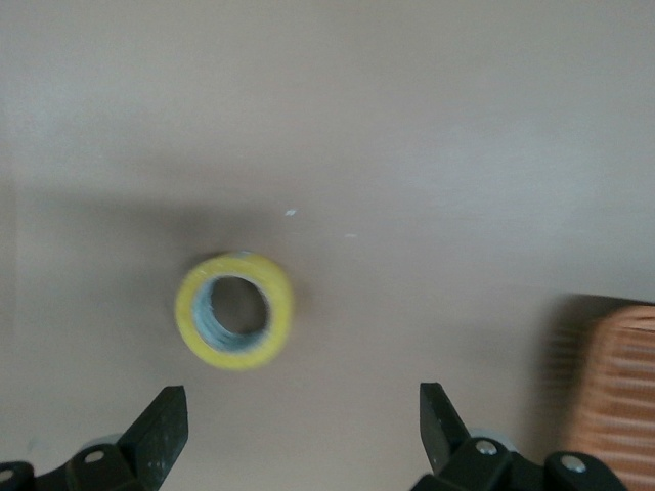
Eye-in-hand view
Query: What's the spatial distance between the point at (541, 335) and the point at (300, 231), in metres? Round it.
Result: 0.27m
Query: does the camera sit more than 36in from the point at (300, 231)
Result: No
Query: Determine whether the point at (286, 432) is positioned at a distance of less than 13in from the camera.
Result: No
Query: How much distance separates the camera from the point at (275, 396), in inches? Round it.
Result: 17in
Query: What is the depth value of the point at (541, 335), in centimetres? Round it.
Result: 41cm
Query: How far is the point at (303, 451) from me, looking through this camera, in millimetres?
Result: 435mm
